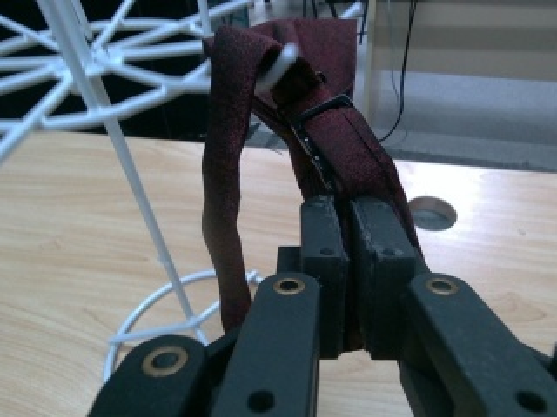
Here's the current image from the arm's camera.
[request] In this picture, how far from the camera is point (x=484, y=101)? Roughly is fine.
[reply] It's about 185 centimetres away.
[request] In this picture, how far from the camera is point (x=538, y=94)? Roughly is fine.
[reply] It's about 185 centimetres away.
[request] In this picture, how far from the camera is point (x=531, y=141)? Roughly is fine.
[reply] It's about 156 centimetres away.
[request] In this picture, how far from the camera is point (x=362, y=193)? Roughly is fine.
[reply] It's about 11 centimetres away.
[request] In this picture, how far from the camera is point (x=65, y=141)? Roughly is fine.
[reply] It's about 53 centimetres away.
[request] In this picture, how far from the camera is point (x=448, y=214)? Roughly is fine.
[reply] It's about 35 centimetres away.
